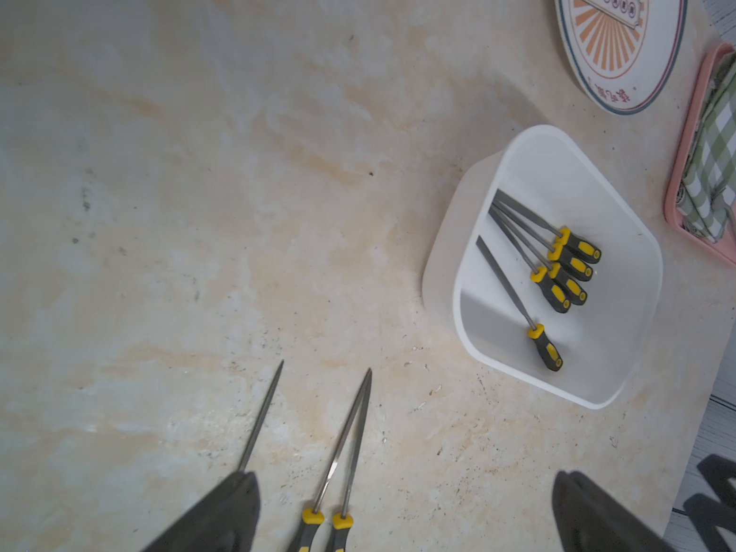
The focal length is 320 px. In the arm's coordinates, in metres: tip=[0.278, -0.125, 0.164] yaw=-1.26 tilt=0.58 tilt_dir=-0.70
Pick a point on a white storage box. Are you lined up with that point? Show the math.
White storage box: at (544, 172)
Spot straight below the gripper: (290, 337)
Gap right in the image ≈ 0.204 m
Gap up in the image ≈ 0.115 m
Image right, in the arm's axes = (cos(yaw), sin(yaw)) = (cos(-1.26), sin(-1.26)) = (0.306, -0.952)
Image up, in the arm's axes = (-sin(yaw), cos(yaw)) = (0.952, 0.306)
Move = gap right × image right + gap up × image up = 0.204 × (0.306, -0.952) + 0.115 × (0.952, 0.306) = (0.172, -0.159) m
New position = tip + move = (0.278, -0.125) + (0.172, -0.159) = (0.450, -0.284) m
Distance to move = √(0.172² + (-0.159)²) = 0.234 m
Lined up (within 0.02 m)? 0.234 ≥ 0.02, so no
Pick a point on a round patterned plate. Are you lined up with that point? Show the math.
Round patterned plate: at (620, 36)
Spot straight below the gripper: (290, 337)
Gap right in the image ≈ 0.327 m
Gap up in the image ≈ 0.249 m
Image right, in the arm's axes = (cos(yaw), sin(yaw)) = (cos(-1.26), sin(-1.26)) = (0.306, -0.952)
Image up, in the arm's axes = (-sin(yaw), cos(yaw)) = (0.952, 0.306)
Move = gap right × image right + gap up × image up = 0.327 × (0.306, -0.952) + 0.249 × (0.952, 0.306) = (0.337, -0.235) m
New position = tip + move = (0.278, -0.125) + (0.337, -0.235) = (0.615, -0.360) m
Distance to move = √(0.337² + (-0.235)²) = 0.411 m
Lined up (within 0.02 m)? 0.411 ≥ 0.02, so no
